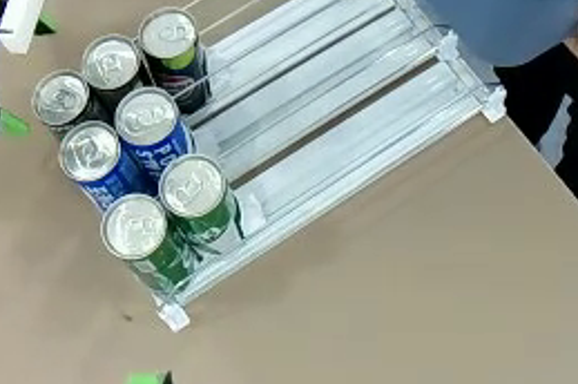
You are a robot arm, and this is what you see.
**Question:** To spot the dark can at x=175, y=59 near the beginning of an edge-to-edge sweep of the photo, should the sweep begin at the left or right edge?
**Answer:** Left.

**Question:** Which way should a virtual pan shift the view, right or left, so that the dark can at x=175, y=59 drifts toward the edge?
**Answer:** Right.

